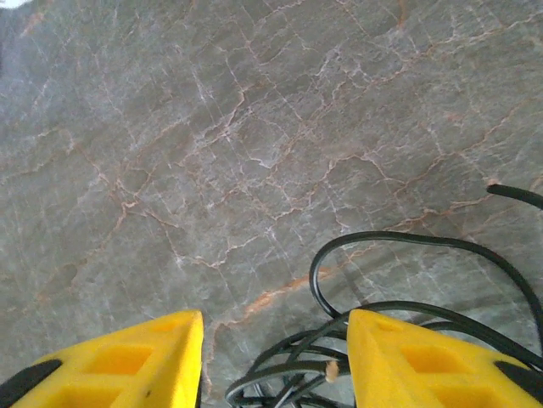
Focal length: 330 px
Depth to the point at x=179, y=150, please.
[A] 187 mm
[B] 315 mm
A

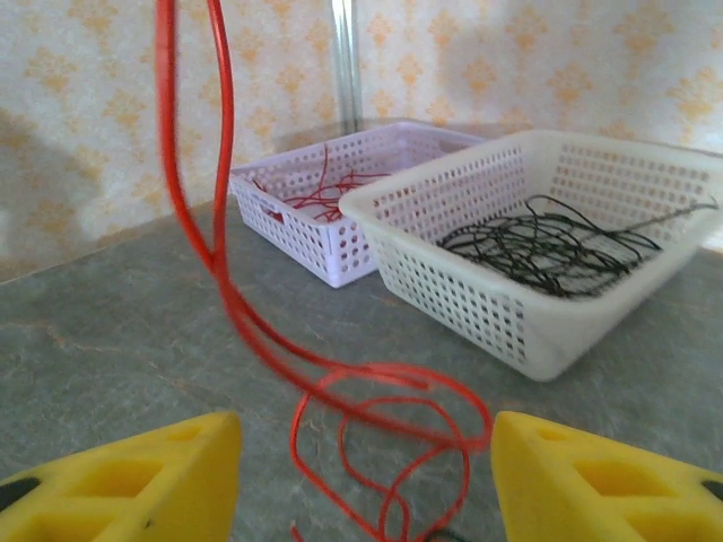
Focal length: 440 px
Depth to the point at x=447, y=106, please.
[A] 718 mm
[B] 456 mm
A

